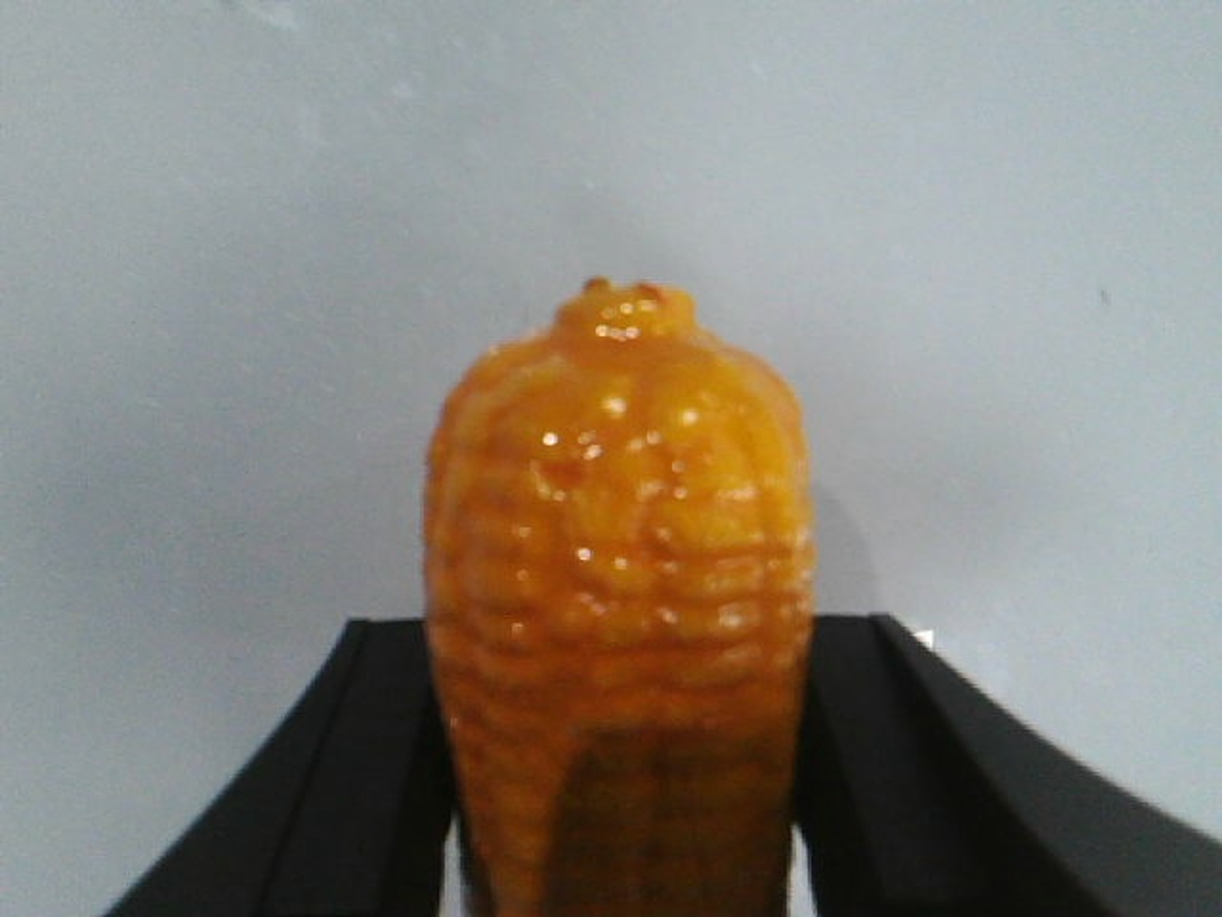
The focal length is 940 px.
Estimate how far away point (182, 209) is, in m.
0.15
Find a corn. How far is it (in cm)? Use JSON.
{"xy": [621, 549], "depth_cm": 8.4}
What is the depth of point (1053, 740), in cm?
15.6
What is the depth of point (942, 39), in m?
0.14
